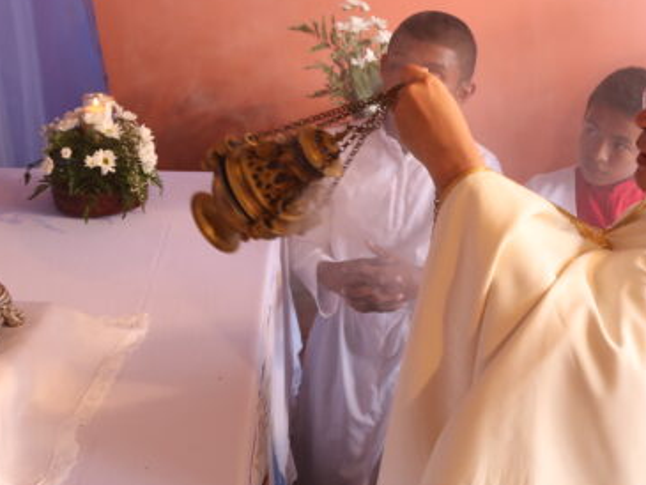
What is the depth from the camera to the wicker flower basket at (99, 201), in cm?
319.3
